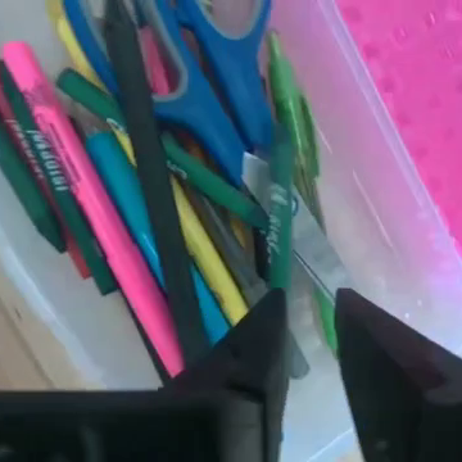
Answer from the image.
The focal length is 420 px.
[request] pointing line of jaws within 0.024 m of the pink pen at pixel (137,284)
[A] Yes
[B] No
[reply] B
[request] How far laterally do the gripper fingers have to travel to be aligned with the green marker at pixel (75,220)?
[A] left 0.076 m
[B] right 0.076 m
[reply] A
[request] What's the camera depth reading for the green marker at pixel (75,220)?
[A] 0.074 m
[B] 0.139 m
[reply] B
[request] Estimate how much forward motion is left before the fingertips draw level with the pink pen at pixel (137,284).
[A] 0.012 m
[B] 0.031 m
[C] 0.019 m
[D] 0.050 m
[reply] B
